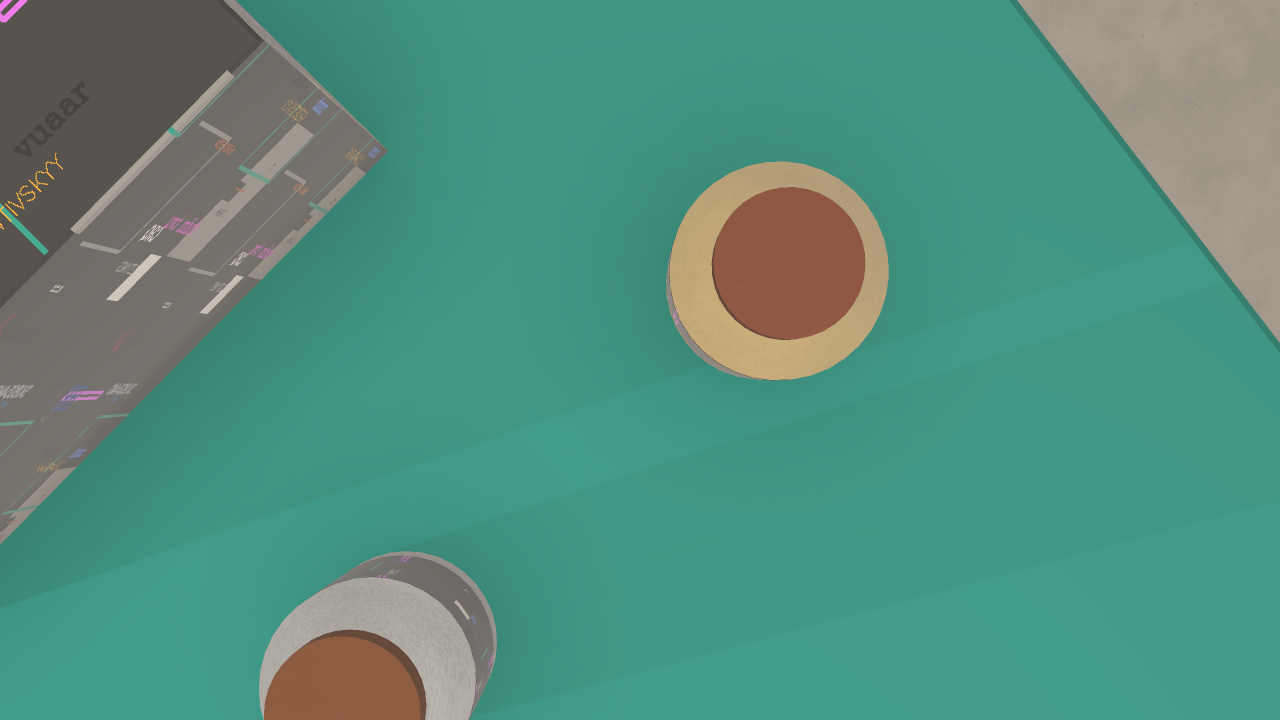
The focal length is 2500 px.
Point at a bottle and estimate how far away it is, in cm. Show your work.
Position in the image: (777, 272)
Edge pixels: (762, 379), (793, 163)
Span in pixels = sqrt((793 - 762)**2 + (379 - 163)**2) = 218 px
Real span ~ 4.6 cm
Depth = focal length * real span / span in pixels = 2500 * 4.6 / 218 = 52.8 cm
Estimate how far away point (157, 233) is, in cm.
46.3
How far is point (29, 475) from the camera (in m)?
0.562
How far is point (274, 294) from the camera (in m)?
0.610
